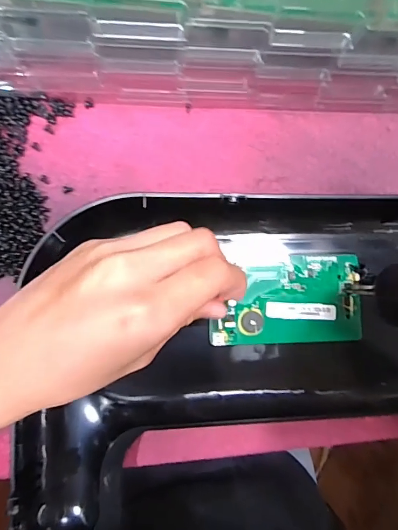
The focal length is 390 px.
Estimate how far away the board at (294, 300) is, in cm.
27.0
